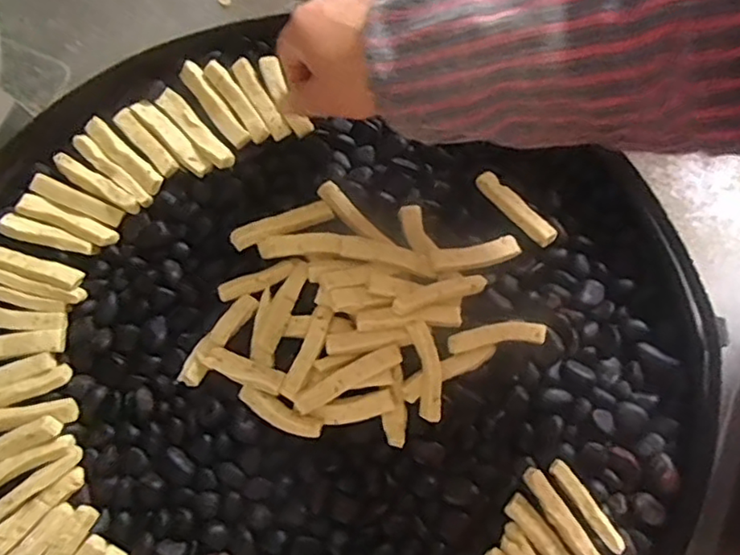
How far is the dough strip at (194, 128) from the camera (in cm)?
48.7
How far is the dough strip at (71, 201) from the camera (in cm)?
47.6
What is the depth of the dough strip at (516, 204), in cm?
46.9
